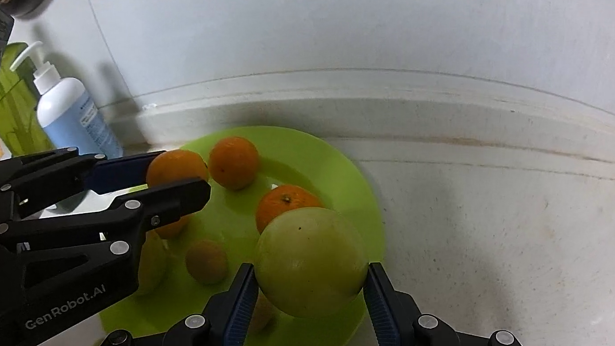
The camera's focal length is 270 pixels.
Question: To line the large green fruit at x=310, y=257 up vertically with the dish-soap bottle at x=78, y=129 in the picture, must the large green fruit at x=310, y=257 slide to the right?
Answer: no

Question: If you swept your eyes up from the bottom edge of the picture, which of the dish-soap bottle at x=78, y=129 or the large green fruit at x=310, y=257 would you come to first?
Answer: the large green fruit

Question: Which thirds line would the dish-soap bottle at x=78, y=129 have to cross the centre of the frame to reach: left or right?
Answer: right

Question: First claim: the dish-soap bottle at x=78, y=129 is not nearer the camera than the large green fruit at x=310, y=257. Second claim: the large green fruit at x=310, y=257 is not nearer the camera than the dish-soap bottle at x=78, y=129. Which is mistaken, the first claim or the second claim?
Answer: the second claim

